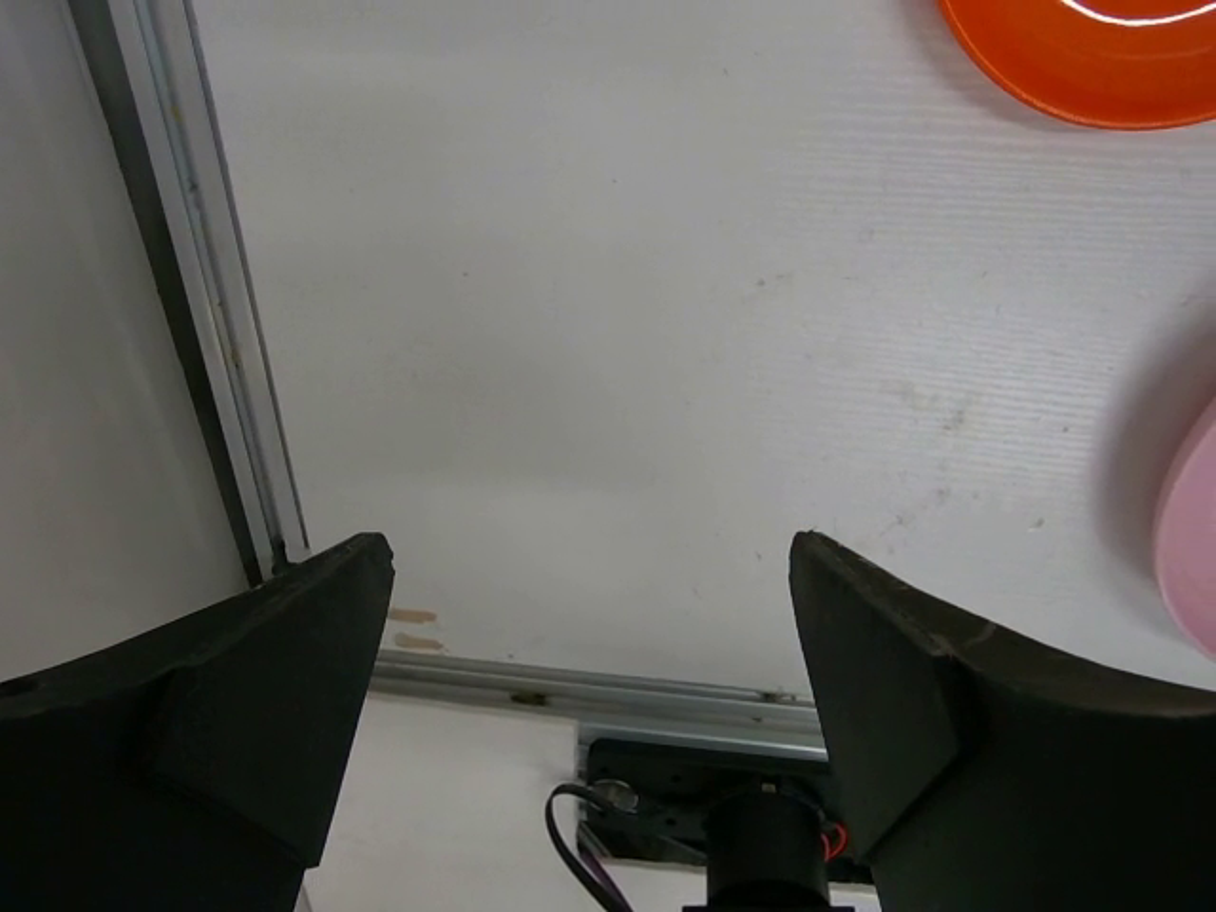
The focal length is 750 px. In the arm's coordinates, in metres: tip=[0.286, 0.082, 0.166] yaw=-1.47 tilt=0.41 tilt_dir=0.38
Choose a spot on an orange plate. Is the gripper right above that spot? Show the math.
Orange plate: pixel (1121, 65)
Going straight down, the gripper lands at: (645, 318)
Error right in the picture ≈ 0.141 m
Error up in the picture ≈ 0.085 m
Picture right, in the arm's axes = (cos(yaw), sin(yaw)) = (cos(-1.47), sin(-1.47)) = (0.101, -0.995)
Picture up, in the arm's axes = (-sin(yaw), cos(yaw)) = (0.995, 0.101)
Move = error right × picture right + error up × picture up = 0.141 × (0.101, -0.995) + 0.085 × (0.995, 0.101) = (0.099, -0.132) m
New position = tip + move = (0.286, 0.082) + (0.099, -0.132) = (0.385, -0.050) m
Length of the move = √(0.099² + (-0.132)²) = 0.165 m
Lined up (within 0.02 m)? 0.165 ≥ 0.02, so no
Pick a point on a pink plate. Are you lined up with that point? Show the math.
Pink plate: pixel (1184, 540)
Going straight down, the gripper lands at: (645, 318)
Error right in the picture ≈ 0.220 m
Error up in the picture ≈ -0.085 m
Picture right, in the arm's axes = (cos(yaw), sin(yaw)) = (cos(-1.47), sin(-1.47)) = (0.101, -0.995)
Picture up, in the arm's axes = (-sin(yaw), cos(yaw)) = (0.995, 0.101)
Move = error right × picture right + error up × picture up = 0.220 × (0.101, -0.995) + (-0.085) × (0.995, 0.101) = (-0.062, -0.227) m
New position = tip + move = (0.286, 0.082) + (-0.062, -0.227) = (0.224, -0.145) m
Length of the move = √((-0.062)² + (-0.227)²) = 0.235 m
Lined up (within 0.02 m)? 0.235 ≥ 0.02, so no
